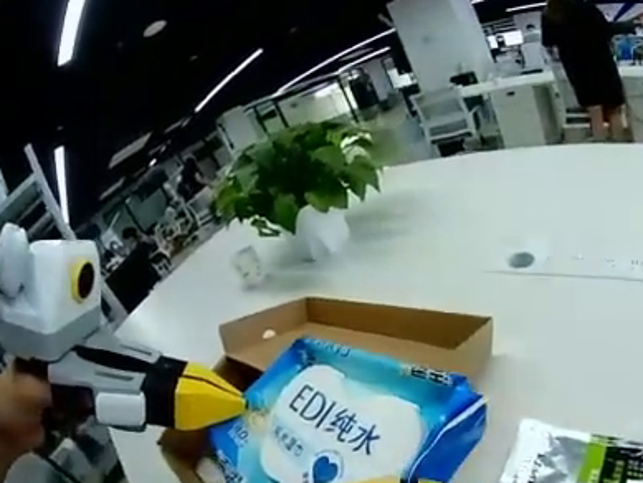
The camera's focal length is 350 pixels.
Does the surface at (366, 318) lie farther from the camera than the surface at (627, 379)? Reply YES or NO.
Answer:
YES
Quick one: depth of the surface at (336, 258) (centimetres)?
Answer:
roughly 75.5 centimetres
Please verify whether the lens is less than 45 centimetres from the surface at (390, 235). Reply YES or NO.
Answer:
NO
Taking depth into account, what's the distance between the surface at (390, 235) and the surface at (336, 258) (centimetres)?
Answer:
roughly 12.7 centimetres
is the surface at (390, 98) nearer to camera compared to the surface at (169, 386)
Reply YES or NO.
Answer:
NO
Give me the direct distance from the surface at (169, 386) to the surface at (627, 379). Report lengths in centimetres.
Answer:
roughly 37.3 centimetres
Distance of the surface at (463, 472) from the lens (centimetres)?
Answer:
roughly 23.1 centimetres
